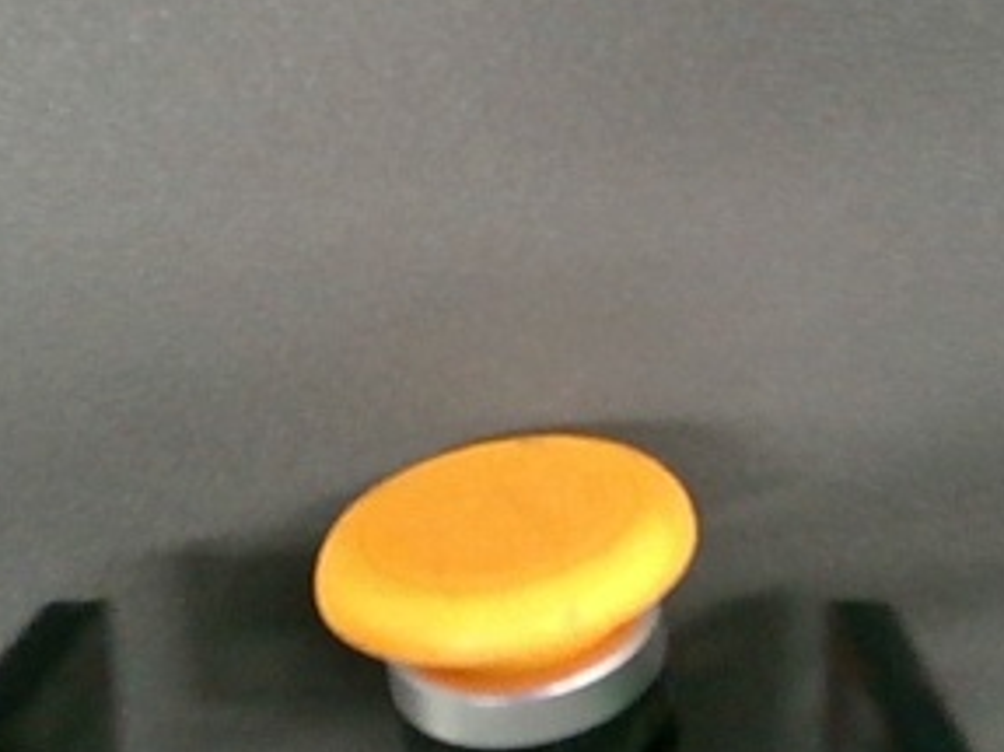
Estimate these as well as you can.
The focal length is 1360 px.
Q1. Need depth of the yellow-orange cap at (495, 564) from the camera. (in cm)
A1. 13.4

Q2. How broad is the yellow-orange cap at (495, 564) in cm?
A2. 3.8

